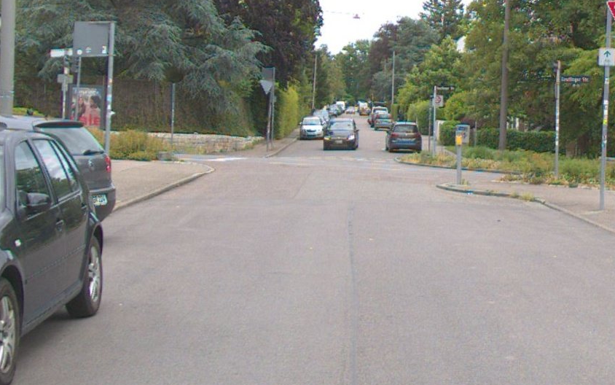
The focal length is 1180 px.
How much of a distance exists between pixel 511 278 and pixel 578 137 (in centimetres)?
4538

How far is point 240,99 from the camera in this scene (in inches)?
2823

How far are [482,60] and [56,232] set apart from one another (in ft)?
173

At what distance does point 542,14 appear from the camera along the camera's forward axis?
55.1m

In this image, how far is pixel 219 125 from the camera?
60200mm

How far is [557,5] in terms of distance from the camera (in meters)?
56.1

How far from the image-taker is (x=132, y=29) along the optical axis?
53908 mm

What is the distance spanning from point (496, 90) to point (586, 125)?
5.34 meters

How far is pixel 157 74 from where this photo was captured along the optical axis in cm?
5383

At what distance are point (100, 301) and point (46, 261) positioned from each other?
6.30 ft

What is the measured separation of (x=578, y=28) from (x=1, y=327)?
49725 mm

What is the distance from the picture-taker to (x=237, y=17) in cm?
7151

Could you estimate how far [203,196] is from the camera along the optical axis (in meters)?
23.2

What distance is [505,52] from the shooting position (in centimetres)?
5506

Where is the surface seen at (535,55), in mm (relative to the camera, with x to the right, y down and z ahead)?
(10844, -6207, 55325)

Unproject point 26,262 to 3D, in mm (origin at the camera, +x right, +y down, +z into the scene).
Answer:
(-1645, 383, 7294)

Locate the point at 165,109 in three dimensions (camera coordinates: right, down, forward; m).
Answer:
(-6.64, -3.73, 56.64)
